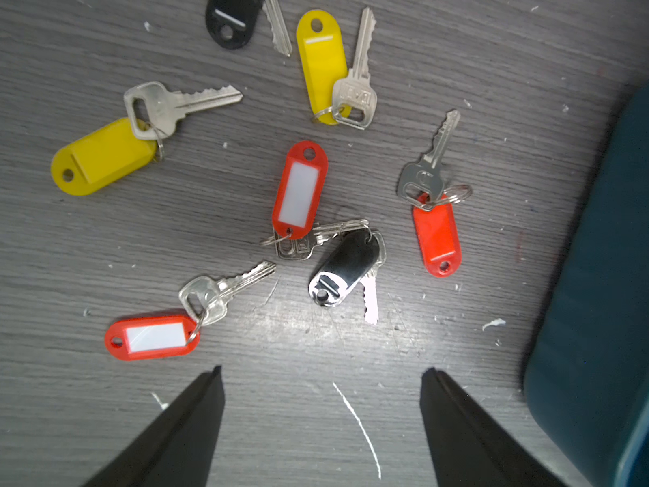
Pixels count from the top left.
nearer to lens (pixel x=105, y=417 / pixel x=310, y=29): Pixel x=310, y=29.
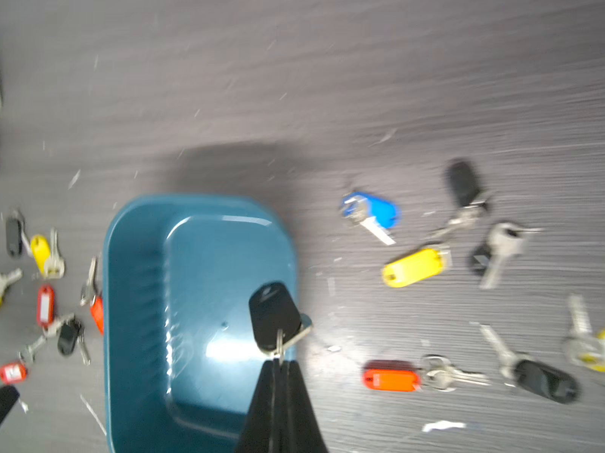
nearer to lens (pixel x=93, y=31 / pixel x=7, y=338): Pixel x=93, y=31.
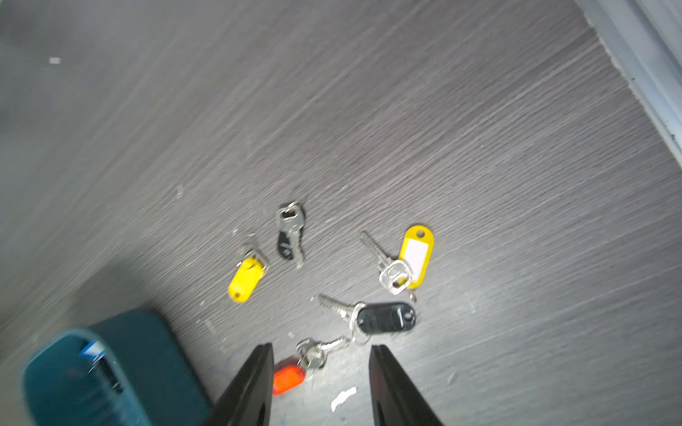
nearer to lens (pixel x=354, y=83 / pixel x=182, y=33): Pixel x=354, y=83.
